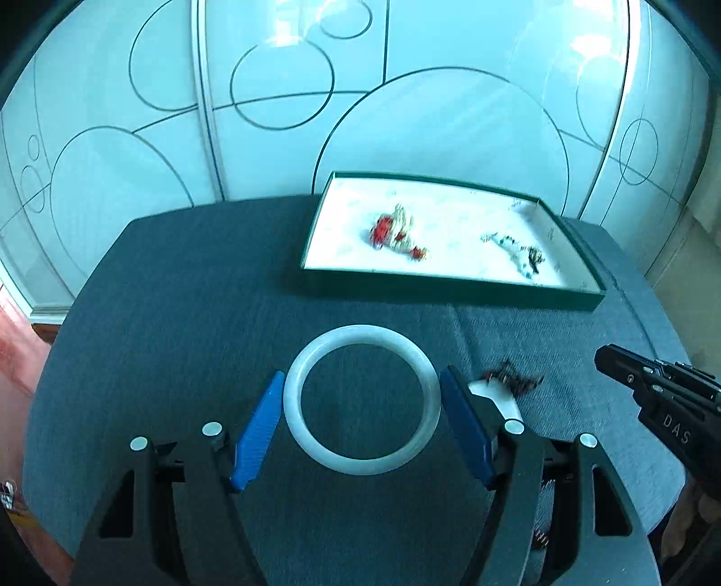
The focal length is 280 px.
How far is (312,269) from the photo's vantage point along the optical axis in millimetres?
218

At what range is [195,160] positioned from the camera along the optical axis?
0.341 meters

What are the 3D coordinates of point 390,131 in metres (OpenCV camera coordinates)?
(0.038, -0.249, 0.345)

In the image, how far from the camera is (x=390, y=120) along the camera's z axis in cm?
33.1

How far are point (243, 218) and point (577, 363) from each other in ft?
1.397

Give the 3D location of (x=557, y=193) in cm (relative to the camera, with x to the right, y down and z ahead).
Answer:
(38.0, -21.6, 41.4)

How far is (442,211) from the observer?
0.354m

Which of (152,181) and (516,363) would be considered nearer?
(516,363)

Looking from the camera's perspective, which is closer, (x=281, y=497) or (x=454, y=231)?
(x=281, y=497)

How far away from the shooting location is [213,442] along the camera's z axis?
2.52 inches

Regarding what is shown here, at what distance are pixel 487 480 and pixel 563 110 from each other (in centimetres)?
53.2

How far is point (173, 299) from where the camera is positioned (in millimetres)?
236

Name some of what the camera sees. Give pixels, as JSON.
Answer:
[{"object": "white bangle", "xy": [363, 399]}]

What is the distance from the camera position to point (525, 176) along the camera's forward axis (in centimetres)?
39.3

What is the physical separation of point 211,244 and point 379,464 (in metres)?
0.307

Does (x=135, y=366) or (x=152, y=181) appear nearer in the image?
(x=135, y=366)

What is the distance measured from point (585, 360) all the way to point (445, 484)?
18.5cm

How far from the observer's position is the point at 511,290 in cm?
22.5
